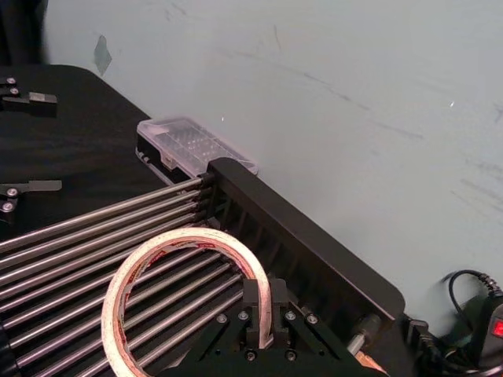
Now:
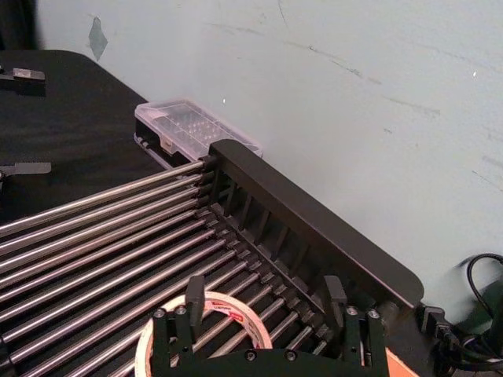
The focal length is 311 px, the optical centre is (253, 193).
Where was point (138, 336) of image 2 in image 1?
[139, 342]
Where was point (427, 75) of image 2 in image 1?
[410, 104]
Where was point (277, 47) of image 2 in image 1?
[273, 72]
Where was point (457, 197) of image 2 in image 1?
[438, 216]
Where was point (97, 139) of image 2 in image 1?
[100, 153]
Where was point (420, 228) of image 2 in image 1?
[406, 244]
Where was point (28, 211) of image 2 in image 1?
[37, 224]
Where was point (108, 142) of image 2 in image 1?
[111, 156]
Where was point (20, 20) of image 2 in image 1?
[27, 35]
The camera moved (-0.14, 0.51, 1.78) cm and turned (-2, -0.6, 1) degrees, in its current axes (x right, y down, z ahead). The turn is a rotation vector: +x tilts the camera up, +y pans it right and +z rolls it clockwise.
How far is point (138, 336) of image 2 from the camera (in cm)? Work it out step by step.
In image 1: (139, 342)
Lens distortion: small
With the camera's turn undone = (139, 342) rotated by (2, 0.6, -1) degrees = (147, 330)
Disparity in x = 147 - 138 = 9 px, too small to triangulate
Depth by eye: about 21.9 cm
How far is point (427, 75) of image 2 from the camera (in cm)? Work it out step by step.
In image 1: (410, 104)
Lens distortion: small
With the camera's turn undone = (410, 104) rotated by (2, 0.6, -1) degrees = (414, 89)
Disparity in y = 89 - 75 = 14 px
Pixels from centre = 89 - 193 = -104 px
Depth = (focal length * move down - pixels from centre * move ahead) / disparity = (311 * 0.51 - (-104) * 1.78) / 14 = (158.61 - (-185.12)) / 14 = 343.73 / 14 = 24.6 cm
